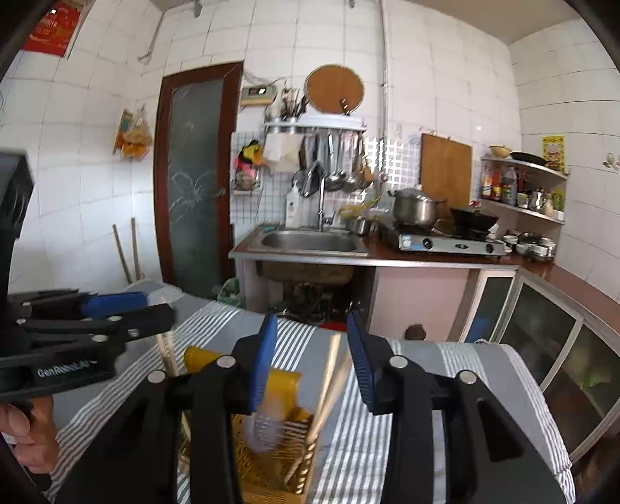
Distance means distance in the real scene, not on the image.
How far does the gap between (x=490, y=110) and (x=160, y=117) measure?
2516 millimetres

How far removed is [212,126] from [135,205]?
33.74 inches

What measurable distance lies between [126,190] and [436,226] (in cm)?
215.7

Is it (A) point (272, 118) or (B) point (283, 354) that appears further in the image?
(A) point (272, 118)

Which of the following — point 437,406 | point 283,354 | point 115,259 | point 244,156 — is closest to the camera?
point 437,406

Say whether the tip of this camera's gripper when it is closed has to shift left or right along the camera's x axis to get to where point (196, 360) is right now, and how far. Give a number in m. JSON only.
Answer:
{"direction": "left", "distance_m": 0.100}

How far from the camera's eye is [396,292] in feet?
3.453

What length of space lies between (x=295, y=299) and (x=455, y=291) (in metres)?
0.992

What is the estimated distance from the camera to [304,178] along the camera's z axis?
53.71 inches

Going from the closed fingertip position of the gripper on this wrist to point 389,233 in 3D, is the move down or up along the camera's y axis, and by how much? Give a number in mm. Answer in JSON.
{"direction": "up", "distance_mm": 145}

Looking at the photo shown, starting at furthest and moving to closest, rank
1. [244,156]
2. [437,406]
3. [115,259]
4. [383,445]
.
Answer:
[115,259]
[244,156]
[383,445]
[437,406]

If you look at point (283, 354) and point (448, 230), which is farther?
point (448, 230)

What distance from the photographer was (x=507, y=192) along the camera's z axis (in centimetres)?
122.8

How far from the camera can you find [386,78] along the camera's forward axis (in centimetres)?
117.3

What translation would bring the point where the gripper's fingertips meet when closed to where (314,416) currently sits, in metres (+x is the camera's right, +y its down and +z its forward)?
(0.002, 0.094, 0.032)

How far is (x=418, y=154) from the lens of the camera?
1357mm

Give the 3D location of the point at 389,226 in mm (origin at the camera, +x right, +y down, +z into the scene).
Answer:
(415, -150, 1208)

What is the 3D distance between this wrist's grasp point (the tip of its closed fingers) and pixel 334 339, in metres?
0.049

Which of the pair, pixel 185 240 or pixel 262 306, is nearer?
pixel 262 306

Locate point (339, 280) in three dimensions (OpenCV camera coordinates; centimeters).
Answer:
(13.2, 11.6, 108.9)

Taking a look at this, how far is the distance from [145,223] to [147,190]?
253 mm

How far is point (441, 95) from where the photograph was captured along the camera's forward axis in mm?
1217

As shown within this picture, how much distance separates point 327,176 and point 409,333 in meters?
0.978

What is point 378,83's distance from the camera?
1213mm

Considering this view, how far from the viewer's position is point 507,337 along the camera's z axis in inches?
40.63

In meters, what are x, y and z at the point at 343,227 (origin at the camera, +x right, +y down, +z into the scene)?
(0.196, -0.165, 1.445)

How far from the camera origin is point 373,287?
103.0cm
